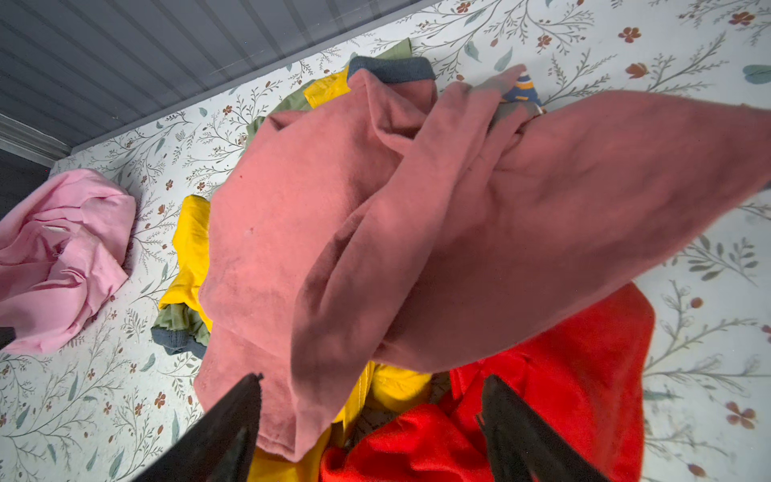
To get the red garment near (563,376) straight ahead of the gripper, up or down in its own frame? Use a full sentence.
In the gripper's frame, pointing straight at the red garment near (563,376) requires the gripper to move down.
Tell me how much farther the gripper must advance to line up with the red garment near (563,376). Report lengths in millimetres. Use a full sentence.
Along the tool axis, the red garment sits beyond the tool tip by 33 millimeters.
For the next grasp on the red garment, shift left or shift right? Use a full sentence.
Compared with the jaws, the red garment is off to the right.
